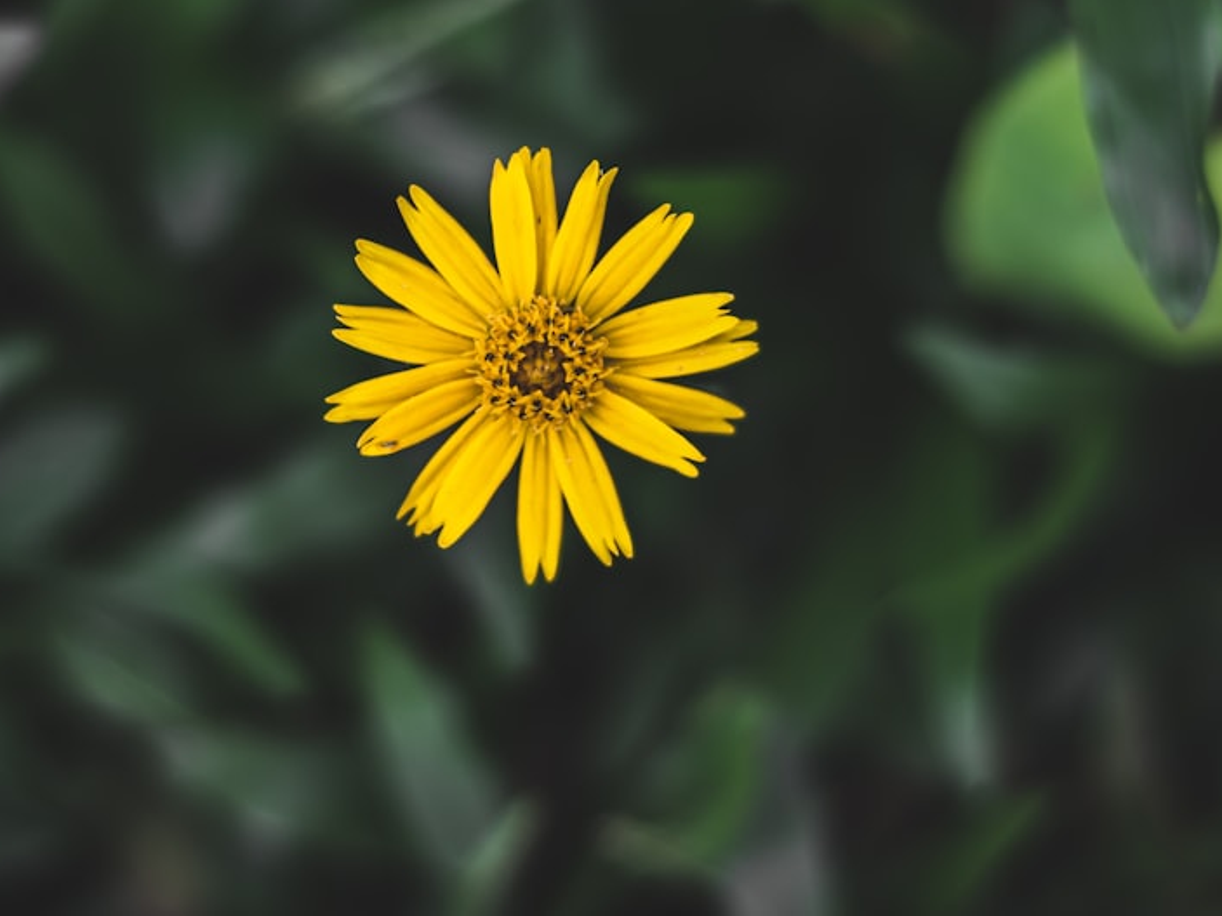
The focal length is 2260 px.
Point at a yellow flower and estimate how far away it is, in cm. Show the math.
Position in the image: (536, 360)
Endpoints: (334, 332), (751, 353)
Apparent size = sqrt((751 - 334)**2 + (353 - 332)**2) = 418 px
Physical size ~ 2.4 cm
Depth = focal length * physical size / apparent size = 2260 * 2.4 / 418 = 13.0 cm
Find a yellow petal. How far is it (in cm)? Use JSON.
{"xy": [668, 325], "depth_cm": 12.7}
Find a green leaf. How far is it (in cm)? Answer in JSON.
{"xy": [1148, 77], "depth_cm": 15.1}
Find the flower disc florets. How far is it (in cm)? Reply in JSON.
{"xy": [539, 362], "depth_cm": 13.2}
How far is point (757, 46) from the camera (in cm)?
19.8
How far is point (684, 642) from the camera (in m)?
0.201
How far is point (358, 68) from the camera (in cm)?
19.7
